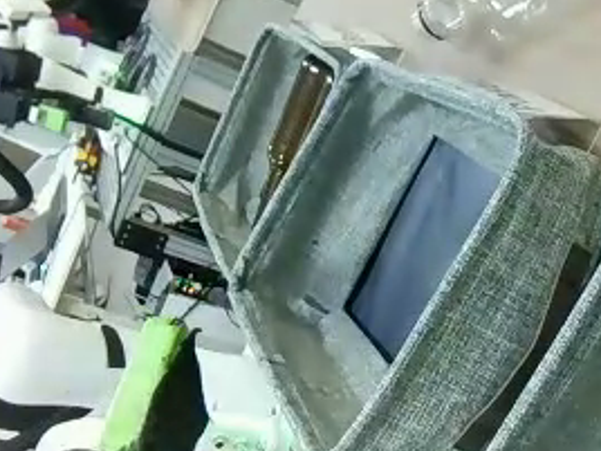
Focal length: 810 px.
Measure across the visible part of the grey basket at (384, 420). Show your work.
Physical size: about 22.5 cm
Edges: (304, 443), (505, 103)
Size in pixels = sqrt((505 - 304)^2 + (443 - 103)^2) = 395 px
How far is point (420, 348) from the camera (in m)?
0.398
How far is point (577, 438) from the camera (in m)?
0.368
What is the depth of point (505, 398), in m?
0.410
